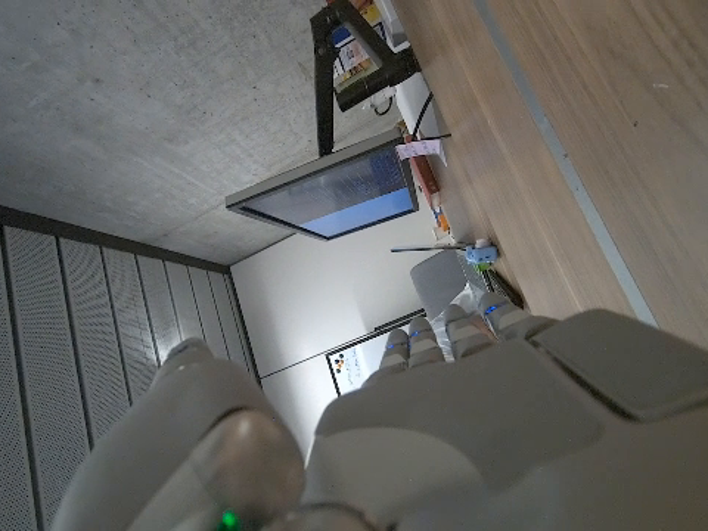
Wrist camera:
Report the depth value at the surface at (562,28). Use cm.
about 20.9cm
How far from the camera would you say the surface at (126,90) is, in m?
about 1.089m
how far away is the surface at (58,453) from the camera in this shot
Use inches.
about 45.0in
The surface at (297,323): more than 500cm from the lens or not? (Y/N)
N
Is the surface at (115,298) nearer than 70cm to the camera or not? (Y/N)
N
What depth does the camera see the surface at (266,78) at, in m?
about 1.261m
